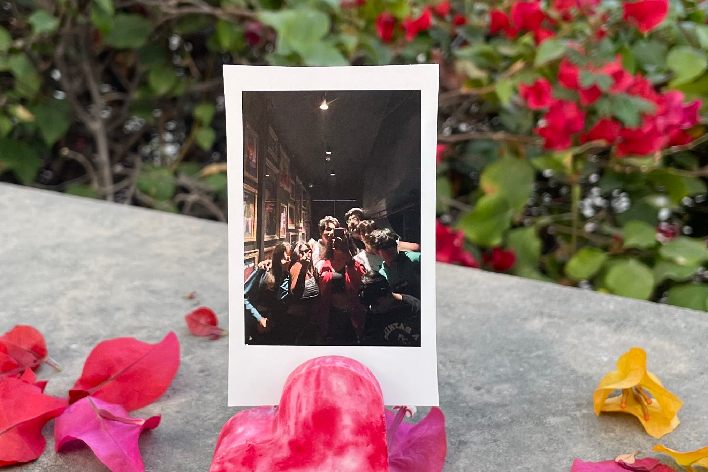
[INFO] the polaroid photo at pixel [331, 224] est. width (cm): 5.1
